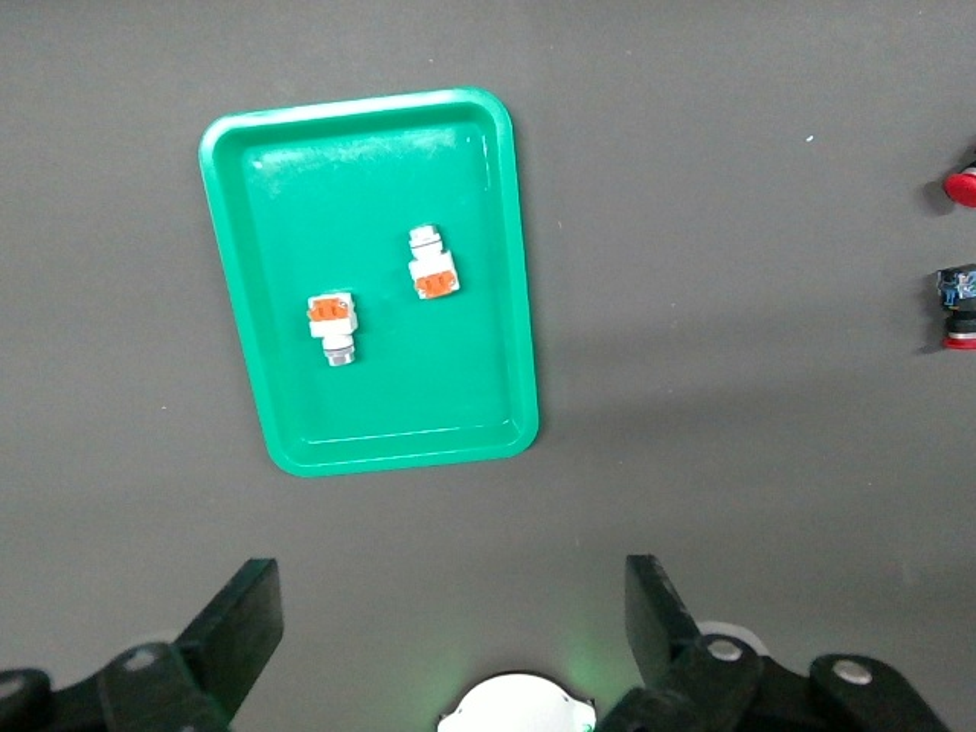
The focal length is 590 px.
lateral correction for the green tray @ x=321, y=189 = Left.
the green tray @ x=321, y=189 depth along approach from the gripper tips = 0.379 meters.
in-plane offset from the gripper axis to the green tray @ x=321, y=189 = 0.143 meters to the left, 0.193 meters up.
